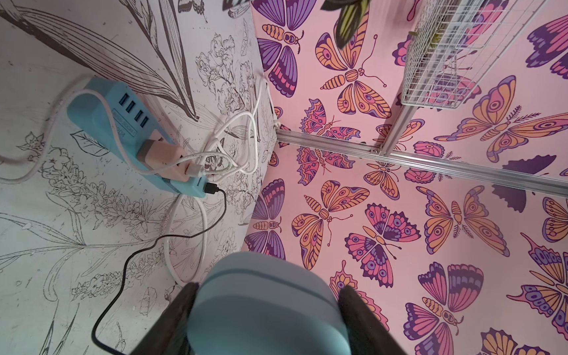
The point at <481, 159> sits deeper in the scene than the point at <27, 259>, by 54.9 cm.
The point at <110, 194> and the point at <172, 202> are 11.0 cm apart.
The point at <109, 43> lies at a distance from the point at <408, 25> of about 54.1 cm.
From the viewpoint of this photo, the point at <172, 202> is 34.9 cm away.
Judging by eye, the point at <385, 206> is 75.1 cm from the camera.
From the camera's viewpoint, the closer of the point at <408, 25> and the point at <109, 43> is the point at <109, 43>.
The point at <385, 206> and the point at <481, 159> sit about 31.4 cm from each other.
The distance between the camera and the point at <110, 194> comes out to 24.2 cm.
